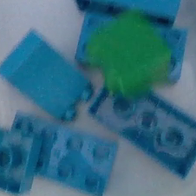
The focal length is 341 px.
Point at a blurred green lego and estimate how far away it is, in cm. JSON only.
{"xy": [130, 53], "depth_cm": 18.6}
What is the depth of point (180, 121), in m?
0.188
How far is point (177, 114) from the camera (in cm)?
18.7
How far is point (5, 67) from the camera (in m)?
0.185
